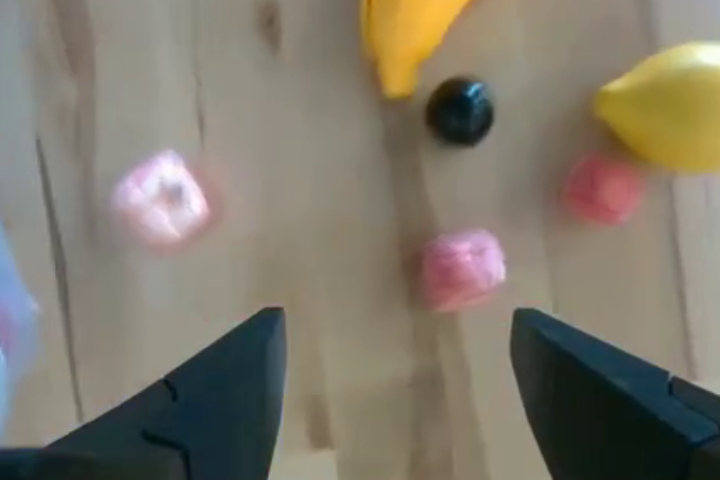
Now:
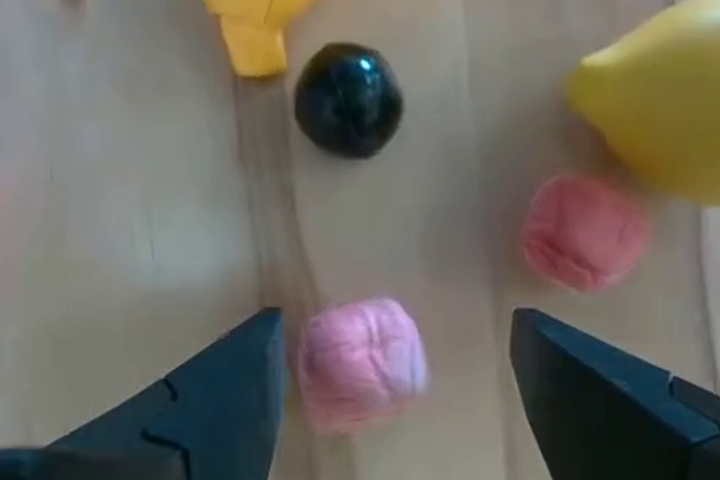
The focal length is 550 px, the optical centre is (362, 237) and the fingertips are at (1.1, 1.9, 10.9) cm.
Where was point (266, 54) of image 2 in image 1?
[406, 84]
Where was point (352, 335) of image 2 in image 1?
[458, 249]
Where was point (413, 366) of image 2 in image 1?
[497, 266]
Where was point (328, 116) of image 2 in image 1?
[453, 126]
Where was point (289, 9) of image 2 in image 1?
[421, 55]
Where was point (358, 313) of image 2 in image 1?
[461, 236]
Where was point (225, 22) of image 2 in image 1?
[380, 65]
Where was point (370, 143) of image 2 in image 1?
[474, 138]
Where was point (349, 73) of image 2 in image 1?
[467, 98]
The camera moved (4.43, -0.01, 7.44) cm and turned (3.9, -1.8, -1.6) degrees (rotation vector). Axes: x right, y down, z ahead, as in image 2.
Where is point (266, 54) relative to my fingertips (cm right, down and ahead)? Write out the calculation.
In image 1: (406, 84)
Lens distortion: small
With the camera's turn undone = (406, 84) rotated by (-3.9, 1.8, 1.6) degrees = (426, 125)
Parallax in x = 426 − 266 = 160 px
Pixels from centre = 426 − 362 = 64 px
Depth = (focal length × move right − pixels from centre × move ahead) ÷ parallax = (550 × 4.43 − 64 × 7.44) ÷ 160 = (2436.5 − 476.16) ÷ 160 = 1960.34 ÷ 160 = 12.3 cm
Right of the camera = (x − centre x) × depth ÷ focal length = (266 − 362) × 12.3 ÷ 550 = -2.1 cm
Down from the camera = (y − centre y) × depth ÷ focal length = (54 − 237) × 12.3 ÷ 550 = -4.1 cm
Offset = (right, down, depth) − fingertips = (-2.1, -4.1, 12.3) − (1.1, 1.9, 10.9) = (-3.2, -6.0, 1.4) cm
Between the fingers? no
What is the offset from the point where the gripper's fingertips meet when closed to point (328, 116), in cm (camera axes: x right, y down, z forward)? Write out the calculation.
In image 1: (453, 126)
Lens distortion: small
With the camera's turn undone = (453, 126) rotated by (-3.9, 1.8, 1.6) degrees = (472, 167)
Parallax in x = 472 − 328 = 144 px
Pixels from centre = 472 − 362 = 110 px
Depth = (focal length × move right − pixels from centre × move ahead) ÷ parallax = (550 × 4.43 − 110 × 7.44) ÷ 144 = (2436.5 − 818.4) ÷ 144 = 1618.1 ÷ 144 = 11.2 cm
Right of the camera = (x − centre x) × depth ÷ focal length = (328 − 362) × 11.2 ÷ 550 = -0.7 cm
Down from the camera = (y − centre y) × depth ÷ focal length = (116 − 237) × 11.2 ÷ 550 = -2.5 cm
Offset = (right, down, depth) − fingertips = (-0.7, -2.5, 11.2) − (1.1, 1.9, 10.9) = (-1.8, -4.4, 0.3) cm
Between the fingers? no
